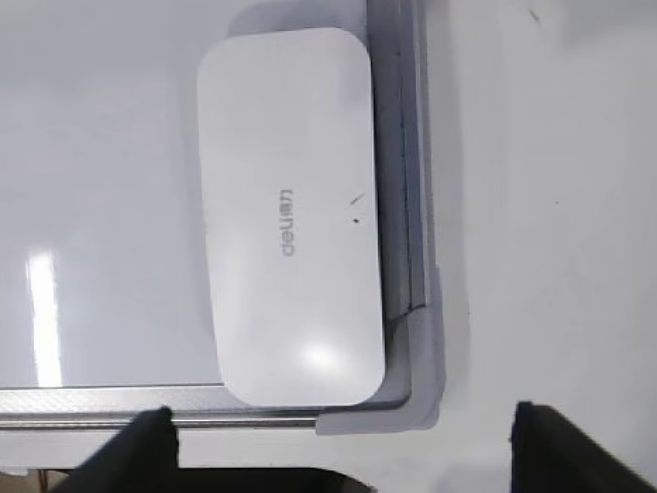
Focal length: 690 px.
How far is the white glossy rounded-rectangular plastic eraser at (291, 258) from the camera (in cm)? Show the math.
Physical size ≈ 13.0 cm
Edges: (281, 33), (299, 406)
Size in pixels = √((299 − 281)² + (406 − 33)²) = 373 px
Distance from the camera = focal length × physical size ÷ size in pixels = 690 × 13.0 ÷ 373 = 24.0 cm
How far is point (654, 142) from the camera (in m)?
0.25
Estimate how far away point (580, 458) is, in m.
0.10
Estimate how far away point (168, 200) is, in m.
0.28
